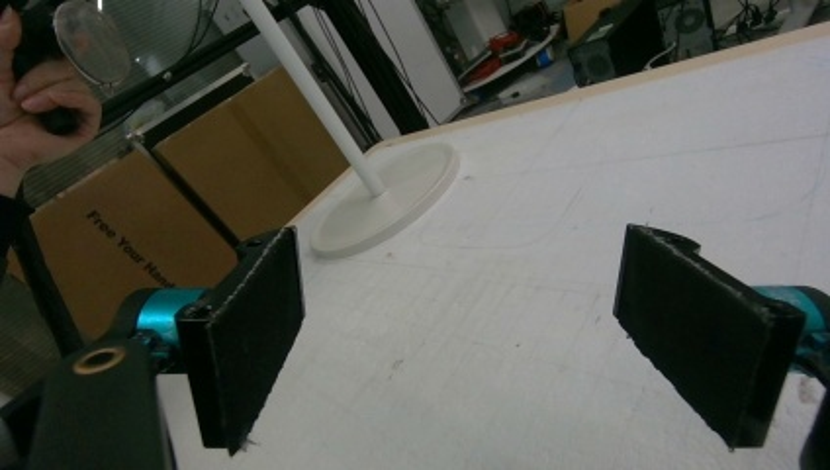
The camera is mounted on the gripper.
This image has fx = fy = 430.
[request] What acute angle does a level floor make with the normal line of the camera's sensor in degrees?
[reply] 25
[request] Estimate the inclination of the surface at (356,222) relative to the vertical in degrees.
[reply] 90
